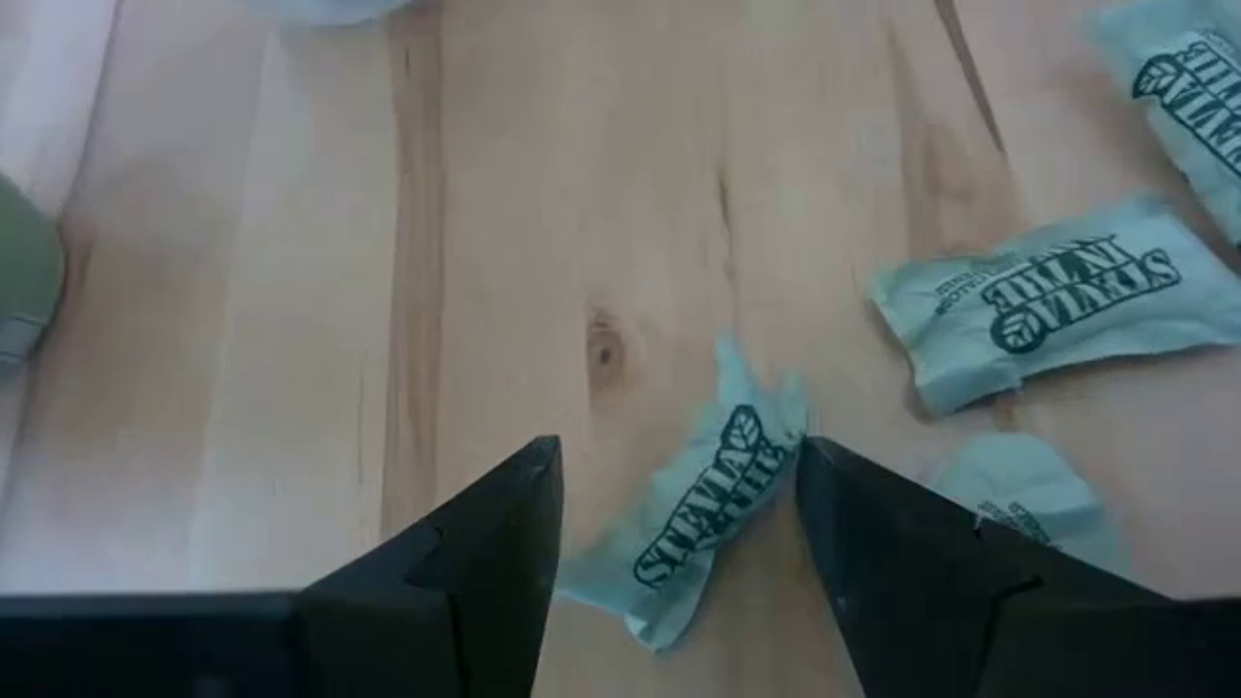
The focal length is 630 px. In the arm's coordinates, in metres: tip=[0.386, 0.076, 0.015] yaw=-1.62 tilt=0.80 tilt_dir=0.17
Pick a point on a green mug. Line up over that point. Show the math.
Green mug: at (31, 258)
Going straight down, the gripper lands at: (684, 466)
Offset right in the picture ≈ -0.155 m
Offset up in the picture ≈ 0.055 m
Picture right, in the arm's axes = (cos(yaw), sin(yaw)) = (cos(-1.62), sin(-1.62)) = (-0.049, -0.999)
Picture up, in the arm's axes = (-sin(yaw), cos(yaw)) = (0.999, -0.049)
Move = offset right × picture right + offset up × picture up = -0.155 × (-0.049, -0.999) + 0.055 × (0.999, -0.049) = (0.063, 0.152) m
Target = tip + move = (0.386, 0.076) + (0.063, 0.152) = (0.449, 0.228) m
Length of the move = √(0.063² + 0.152²) = 0.165 m
Already lined up (within 0.02 m)? 0.165 ≥ 0.02, so no
